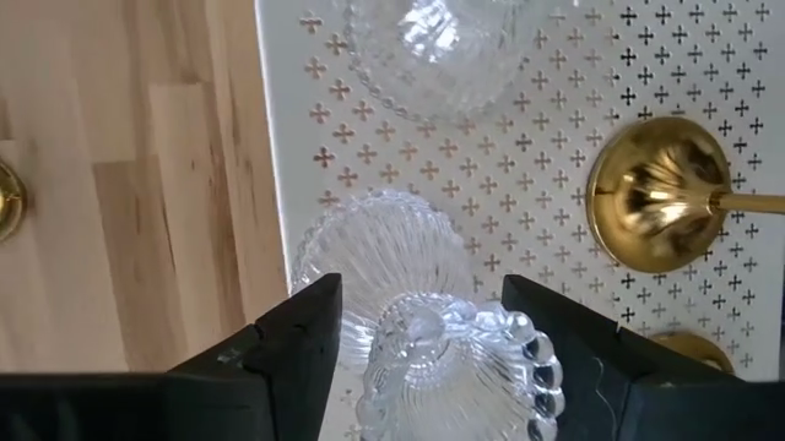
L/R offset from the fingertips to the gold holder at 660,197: Right 9.5 centimetres.
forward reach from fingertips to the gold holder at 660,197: 5.4 centimetres.
